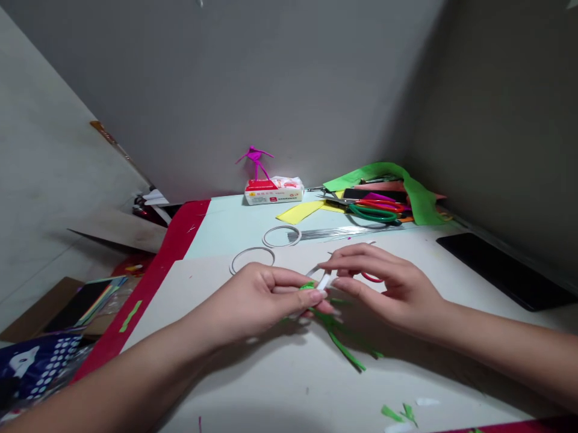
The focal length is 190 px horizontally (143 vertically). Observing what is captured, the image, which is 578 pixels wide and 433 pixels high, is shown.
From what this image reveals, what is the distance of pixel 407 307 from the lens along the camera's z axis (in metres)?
0.15

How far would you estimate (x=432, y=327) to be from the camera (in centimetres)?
15.2

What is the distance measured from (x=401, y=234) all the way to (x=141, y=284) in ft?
1.69

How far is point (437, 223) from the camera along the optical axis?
0.40m

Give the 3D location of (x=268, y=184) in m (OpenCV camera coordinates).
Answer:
(-0.058, -0.119, 0.530)

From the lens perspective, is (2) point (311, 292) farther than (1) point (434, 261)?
No

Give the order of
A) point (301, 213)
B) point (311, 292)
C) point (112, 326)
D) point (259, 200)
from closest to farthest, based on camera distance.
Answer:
1. point (311, 292)
2. point (112, 326)
3. point (301, 213)
4. point (259, 200)

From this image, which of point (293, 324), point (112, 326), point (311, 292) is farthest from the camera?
point (112, 326)

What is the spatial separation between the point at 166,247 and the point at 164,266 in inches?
3.47

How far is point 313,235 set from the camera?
410mm

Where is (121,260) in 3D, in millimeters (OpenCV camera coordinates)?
(-1206, 423, 1389)

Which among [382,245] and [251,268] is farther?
[382,245]

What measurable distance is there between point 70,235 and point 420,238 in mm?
1634

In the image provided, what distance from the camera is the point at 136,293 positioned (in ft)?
1.10

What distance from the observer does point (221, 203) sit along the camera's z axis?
0.58 m

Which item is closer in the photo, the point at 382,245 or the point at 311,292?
the point at 311,292

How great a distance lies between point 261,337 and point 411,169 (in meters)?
0.65

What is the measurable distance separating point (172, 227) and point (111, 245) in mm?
1171

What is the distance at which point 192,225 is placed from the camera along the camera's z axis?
503 mm

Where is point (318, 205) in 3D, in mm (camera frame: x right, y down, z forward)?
(82, -41, 517)

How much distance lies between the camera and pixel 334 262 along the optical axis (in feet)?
0.63

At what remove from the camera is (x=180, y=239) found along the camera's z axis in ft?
1.51

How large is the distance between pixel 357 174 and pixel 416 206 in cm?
23.8
